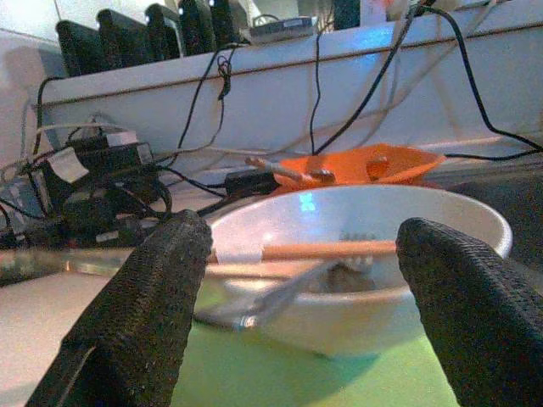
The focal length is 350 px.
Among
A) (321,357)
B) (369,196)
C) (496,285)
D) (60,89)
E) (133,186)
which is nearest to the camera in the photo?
(496,285)

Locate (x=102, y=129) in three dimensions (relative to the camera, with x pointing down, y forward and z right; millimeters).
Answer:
(-142, 630, -318)

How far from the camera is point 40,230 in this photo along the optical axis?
37.9 cm

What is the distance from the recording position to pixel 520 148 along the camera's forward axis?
534 millimetres

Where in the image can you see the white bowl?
(365, 289)

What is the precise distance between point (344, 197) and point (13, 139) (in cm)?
60.3

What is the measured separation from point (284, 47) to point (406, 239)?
505mm

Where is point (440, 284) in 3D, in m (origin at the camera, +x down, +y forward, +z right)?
(0.018, 0.079, 0.039)

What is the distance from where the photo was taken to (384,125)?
562mm

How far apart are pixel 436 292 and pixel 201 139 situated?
1.871 ft

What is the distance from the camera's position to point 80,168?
1.705 feet

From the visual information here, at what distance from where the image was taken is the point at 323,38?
20.60 inches

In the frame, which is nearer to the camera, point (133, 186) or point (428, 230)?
point (428, 230)

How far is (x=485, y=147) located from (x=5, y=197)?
777 millimetres

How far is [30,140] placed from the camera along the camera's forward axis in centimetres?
59.9

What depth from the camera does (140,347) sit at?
61mm

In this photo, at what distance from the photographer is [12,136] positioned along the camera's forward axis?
580 millimetres
